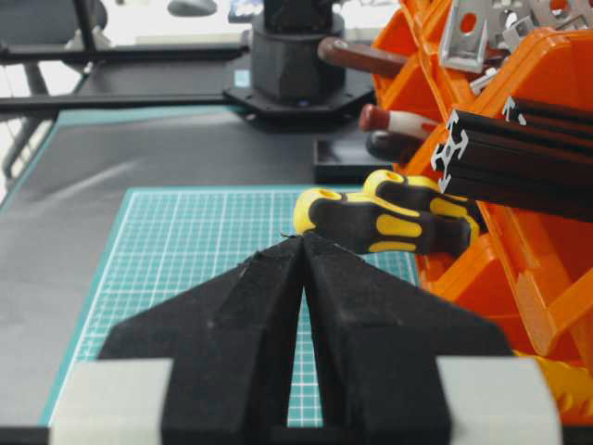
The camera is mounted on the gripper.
Query: Report the depth difference of point (x=14, y=209) with respect to point (x=518, y=267). I need it in cm.
Result: 41.1
Query: What's the depth to point (x=254, y=155)? I need it in cm.
Result: 65.0
Query: So is point (x=391, y=311) further from the camera than 20 cm, would you say?
Result: nope
Query: How far does point (x=562, y=272) lie from the point of view of this shot? I need it in cm.
Result: 16.3
Query: For this image, determine the depth of point (x=90, y=213). I need it in cm.
Result: 58.2
Query: So how far away from us is point (x=170, y=32) in this picture? I need it in cm.
Result: 101.4
Query: Estimate the distance that separates point (x=90, y=213) and point (x=562, y=272). I need it in cm.
Result: 49.9
Query: Distance between point (x=254, y=155) and point (x=391, y=311) please
I need it in cm.
Result: 57.6
